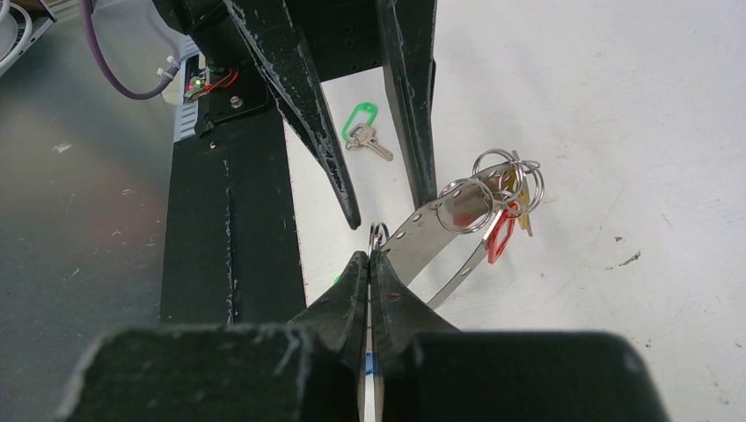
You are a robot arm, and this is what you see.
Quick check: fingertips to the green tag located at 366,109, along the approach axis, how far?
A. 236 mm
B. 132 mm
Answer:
A.
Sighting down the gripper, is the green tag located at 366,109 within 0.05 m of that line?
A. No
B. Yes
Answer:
A.
